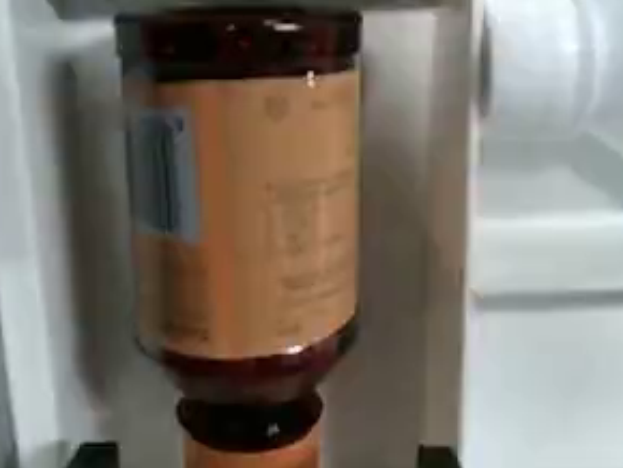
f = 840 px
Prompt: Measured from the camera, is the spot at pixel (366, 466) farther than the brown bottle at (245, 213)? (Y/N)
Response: Y

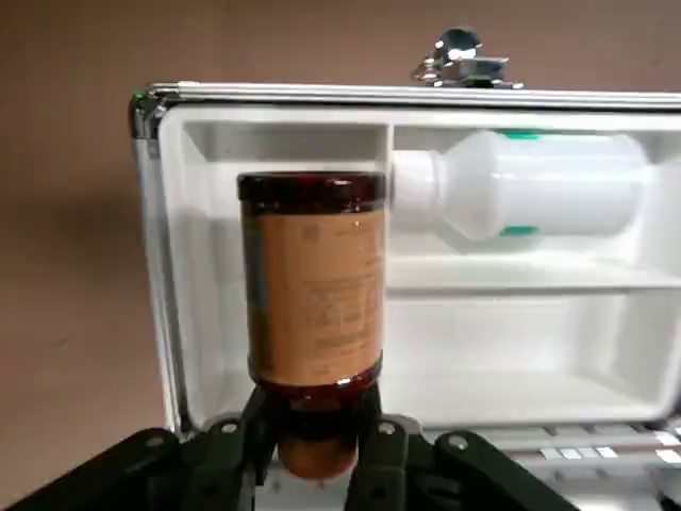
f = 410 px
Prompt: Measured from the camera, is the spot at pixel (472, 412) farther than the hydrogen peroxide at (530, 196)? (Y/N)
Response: Y

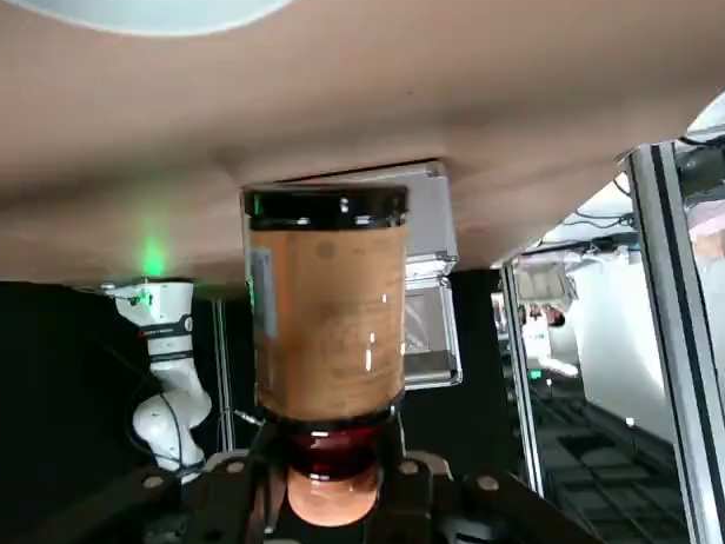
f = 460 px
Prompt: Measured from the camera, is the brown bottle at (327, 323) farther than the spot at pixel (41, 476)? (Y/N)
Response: N

